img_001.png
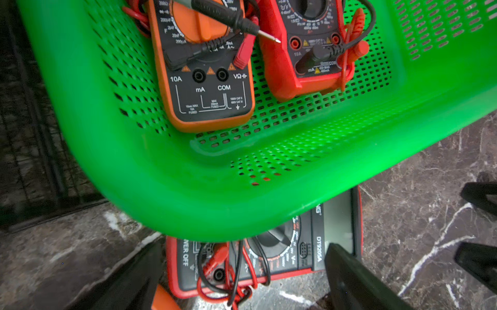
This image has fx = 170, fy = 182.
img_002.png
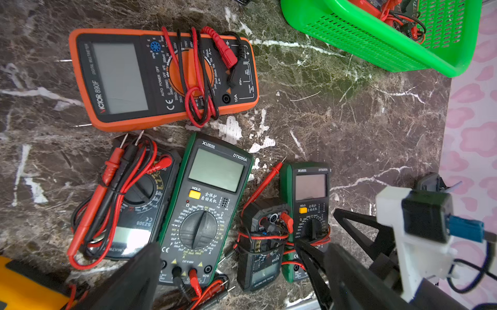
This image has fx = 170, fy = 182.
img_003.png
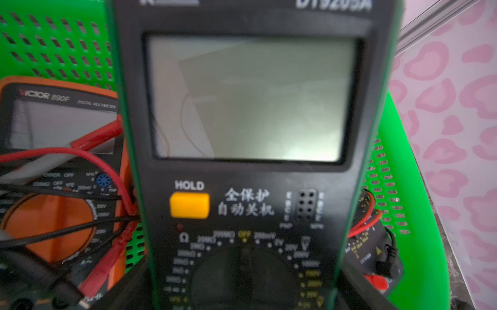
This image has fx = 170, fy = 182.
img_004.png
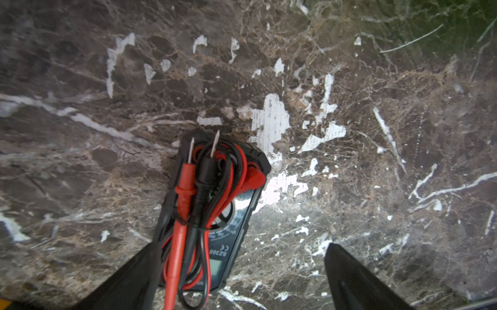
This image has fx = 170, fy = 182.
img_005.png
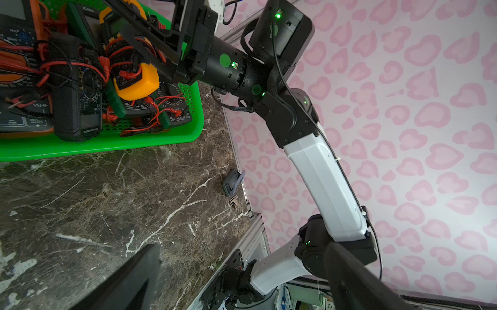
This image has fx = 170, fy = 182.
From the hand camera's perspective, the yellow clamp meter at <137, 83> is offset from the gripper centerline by 6.0 centimeters up.
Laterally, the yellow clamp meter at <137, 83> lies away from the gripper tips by 15.8 centimeters to the left.
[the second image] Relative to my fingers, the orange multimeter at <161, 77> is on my left.
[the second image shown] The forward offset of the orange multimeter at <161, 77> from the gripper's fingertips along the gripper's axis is 11.4 centimeters.
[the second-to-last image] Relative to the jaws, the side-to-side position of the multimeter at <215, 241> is 2.0 centimeters to the left.
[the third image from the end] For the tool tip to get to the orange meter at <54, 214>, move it 11.4 centimeters to the left, 1.0 centimeters up and 1.6 centimeters forward.
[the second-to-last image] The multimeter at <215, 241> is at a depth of 12.9 centimeters.
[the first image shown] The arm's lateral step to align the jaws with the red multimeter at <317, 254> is 6.8 centimeters to the right.
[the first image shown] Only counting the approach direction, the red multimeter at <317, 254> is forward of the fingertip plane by 4.0 centimeters.
